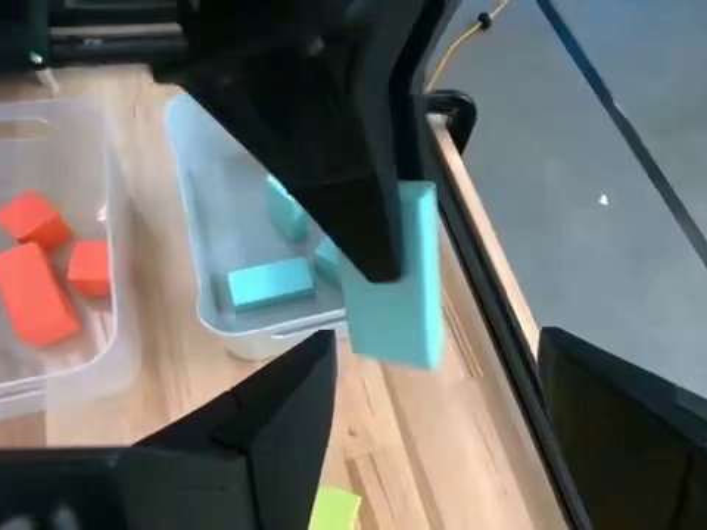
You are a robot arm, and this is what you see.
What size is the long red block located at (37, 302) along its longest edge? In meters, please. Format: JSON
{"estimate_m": 0.07}
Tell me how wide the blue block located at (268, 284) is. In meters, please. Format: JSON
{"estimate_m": 0.03}
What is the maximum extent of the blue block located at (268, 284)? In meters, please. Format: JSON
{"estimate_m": 0.06}
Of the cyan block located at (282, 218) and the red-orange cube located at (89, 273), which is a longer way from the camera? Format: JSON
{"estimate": "cyan block"}
